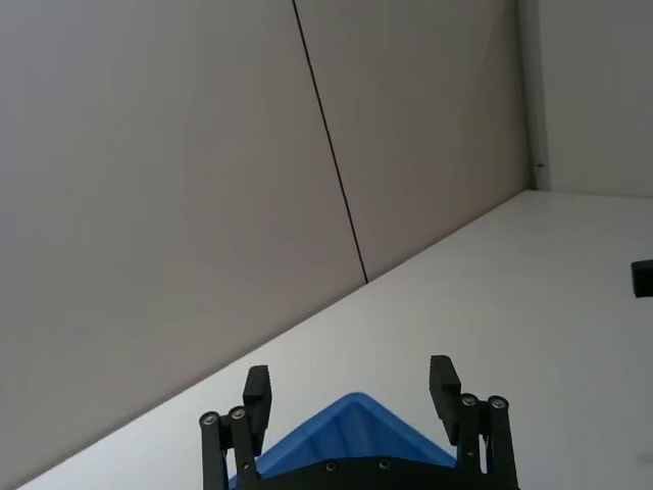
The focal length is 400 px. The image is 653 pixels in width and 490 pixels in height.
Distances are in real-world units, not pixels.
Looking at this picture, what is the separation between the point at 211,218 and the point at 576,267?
0.461m

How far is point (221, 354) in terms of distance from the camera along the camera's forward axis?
1.628ft

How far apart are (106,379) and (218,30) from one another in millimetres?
396

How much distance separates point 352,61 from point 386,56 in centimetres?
6.1

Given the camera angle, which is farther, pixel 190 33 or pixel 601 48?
pixel 601 48

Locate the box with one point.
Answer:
[351, 434]

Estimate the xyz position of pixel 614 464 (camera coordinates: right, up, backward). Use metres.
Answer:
(0.199, -0.157, -0.277)

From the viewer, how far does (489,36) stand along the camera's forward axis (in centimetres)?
67.7

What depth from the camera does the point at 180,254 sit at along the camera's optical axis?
1.478 ft

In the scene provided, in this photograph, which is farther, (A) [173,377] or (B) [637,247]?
(B) [637,247]

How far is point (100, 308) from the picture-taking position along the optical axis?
0.412 metres

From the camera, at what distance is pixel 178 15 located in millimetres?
414

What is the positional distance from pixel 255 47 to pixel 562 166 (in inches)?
23.43

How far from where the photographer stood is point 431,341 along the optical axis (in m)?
0.451

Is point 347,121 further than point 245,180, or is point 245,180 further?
point 347,121

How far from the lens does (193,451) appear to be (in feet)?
1.250

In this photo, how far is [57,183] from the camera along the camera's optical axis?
1.235 feet

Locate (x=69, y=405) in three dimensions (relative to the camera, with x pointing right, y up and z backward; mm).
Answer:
(-264, -171, -407)
